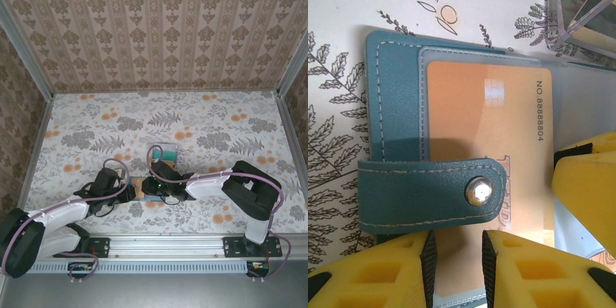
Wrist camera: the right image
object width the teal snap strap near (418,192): 20 millimetres
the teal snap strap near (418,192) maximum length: 46 millimetres
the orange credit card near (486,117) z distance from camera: 100 millimetres
